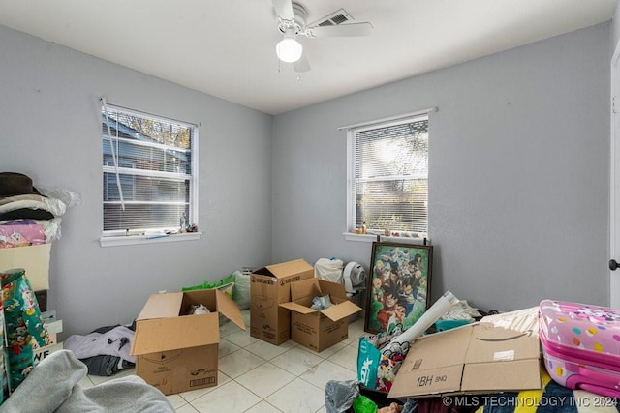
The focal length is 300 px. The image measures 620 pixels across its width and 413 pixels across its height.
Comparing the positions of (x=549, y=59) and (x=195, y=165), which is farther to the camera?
(x=195, y=165)

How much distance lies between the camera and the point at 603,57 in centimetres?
215

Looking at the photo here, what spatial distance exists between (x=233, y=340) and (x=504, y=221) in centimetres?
268

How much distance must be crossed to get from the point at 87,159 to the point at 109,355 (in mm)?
1717

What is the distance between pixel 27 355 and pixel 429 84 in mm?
3373

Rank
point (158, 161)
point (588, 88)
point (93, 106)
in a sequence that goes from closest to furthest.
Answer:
1. point (588, 88)
2. point (93, 106)
3. point (158, 161)

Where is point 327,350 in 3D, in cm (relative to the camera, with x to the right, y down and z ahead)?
(16, 128, 262)

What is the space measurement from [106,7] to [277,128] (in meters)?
2.51

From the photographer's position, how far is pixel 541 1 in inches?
76.4

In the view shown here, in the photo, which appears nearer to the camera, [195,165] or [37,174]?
[37,174]

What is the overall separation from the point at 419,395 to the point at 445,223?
2079 millimetres

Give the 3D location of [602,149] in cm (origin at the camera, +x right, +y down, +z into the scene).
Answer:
(212, -41, 214)

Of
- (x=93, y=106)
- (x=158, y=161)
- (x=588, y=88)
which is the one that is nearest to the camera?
(x=588, y=88)

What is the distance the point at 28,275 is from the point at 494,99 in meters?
4.00

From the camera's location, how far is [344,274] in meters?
3.30

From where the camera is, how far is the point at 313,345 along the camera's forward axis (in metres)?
2.61

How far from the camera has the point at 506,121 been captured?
254 cm

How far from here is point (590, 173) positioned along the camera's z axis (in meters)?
2.19

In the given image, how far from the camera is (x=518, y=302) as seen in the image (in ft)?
8.15

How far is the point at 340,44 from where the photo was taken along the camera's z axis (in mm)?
2477

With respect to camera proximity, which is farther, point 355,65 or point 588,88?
point 355,65

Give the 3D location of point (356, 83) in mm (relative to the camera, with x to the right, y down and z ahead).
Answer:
(521, -1365, 3273)

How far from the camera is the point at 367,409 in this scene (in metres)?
1.36
